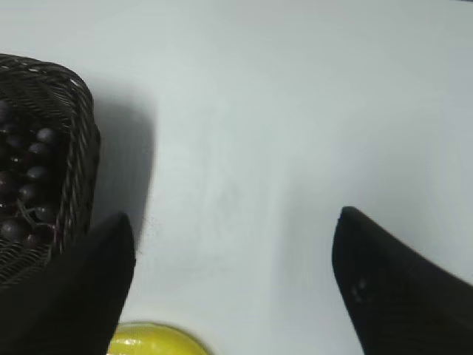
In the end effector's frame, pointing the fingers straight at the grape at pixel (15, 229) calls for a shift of 18.9 centimetres left and 11.2 centimetres down.
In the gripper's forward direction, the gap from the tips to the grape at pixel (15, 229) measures 17.4 centimetres.
